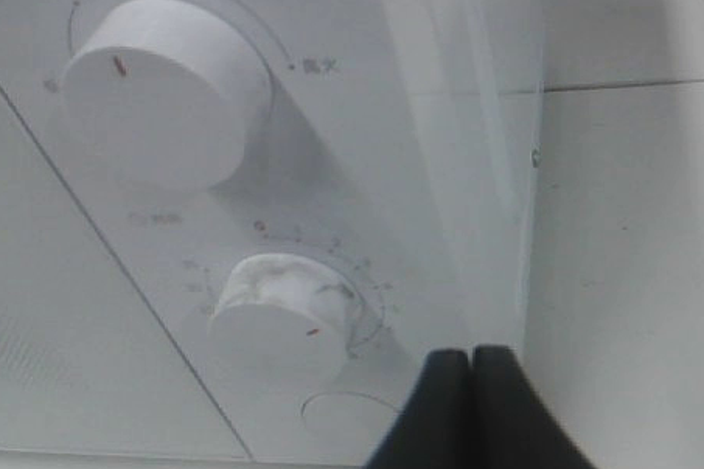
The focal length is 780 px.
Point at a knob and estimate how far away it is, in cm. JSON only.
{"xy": [167, 89], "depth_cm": 14.4}
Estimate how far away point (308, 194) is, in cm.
17.9
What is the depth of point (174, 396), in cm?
24.9
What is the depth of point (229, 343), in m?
0.20
